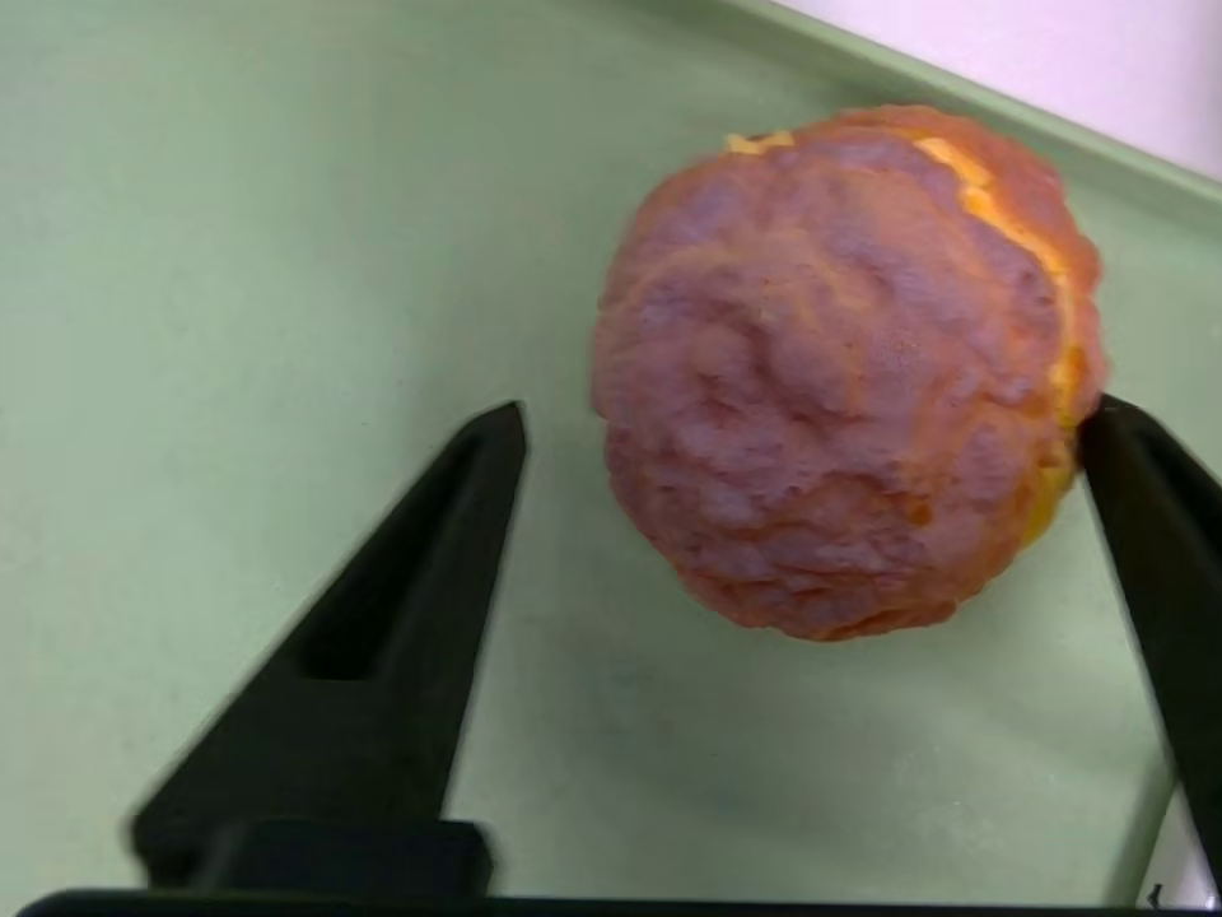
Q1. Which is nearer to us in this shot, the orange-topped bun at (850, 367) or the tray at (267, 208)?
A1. The orange-topped bun is closer to the camera.

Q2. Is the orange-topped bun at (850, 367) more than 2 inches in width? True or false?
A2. True

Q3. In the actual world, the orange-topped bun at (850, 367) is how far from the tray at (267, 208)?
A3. 4.7 inches

